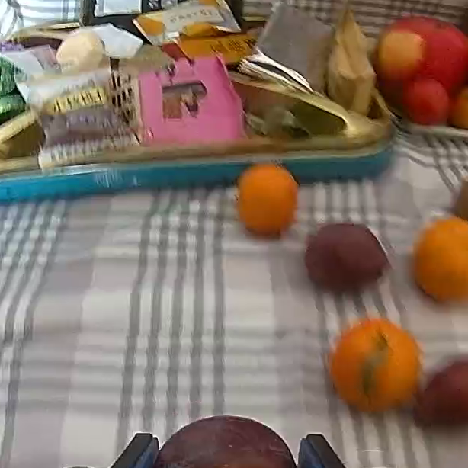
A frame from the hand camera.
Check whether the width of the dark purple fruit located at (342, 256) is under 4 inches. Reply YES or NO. YES
